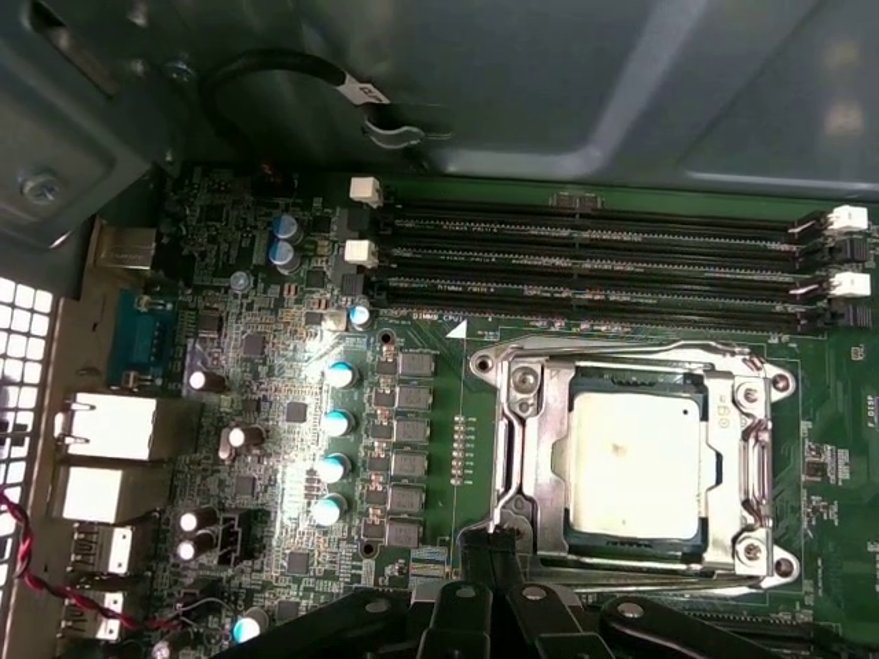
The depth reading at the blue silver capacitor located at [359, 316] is 17cm.
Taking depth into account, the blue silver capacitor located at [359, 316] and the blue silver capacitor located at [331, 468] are 5cm apart.
